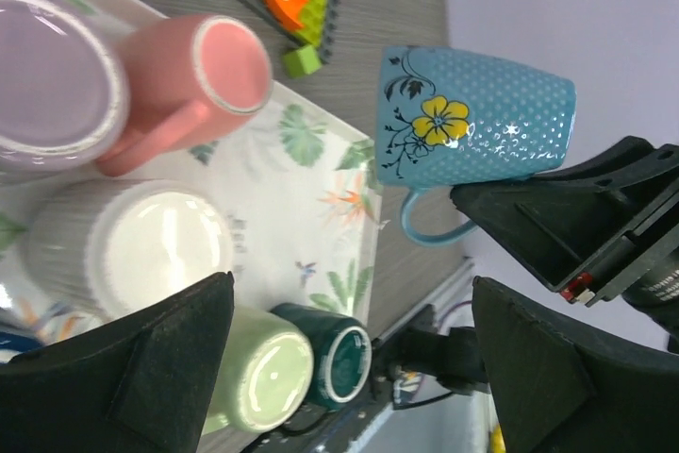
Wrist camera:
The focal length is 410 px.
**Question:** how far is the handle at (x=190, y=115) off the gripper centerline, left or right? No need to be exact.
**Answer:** Left by 9 cm

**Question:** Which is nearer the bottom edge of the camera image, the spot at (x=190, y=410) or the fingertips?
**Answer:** The spot at (x=190, y=410)

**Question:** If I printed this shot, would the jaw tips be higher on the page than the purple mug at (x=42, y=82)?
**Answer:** No

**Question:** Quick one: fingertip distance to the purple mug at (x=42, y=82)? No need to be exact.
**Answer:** 17 cm

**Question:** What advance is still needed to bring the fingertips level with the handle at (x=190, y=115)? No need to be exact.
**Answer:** 12 cm

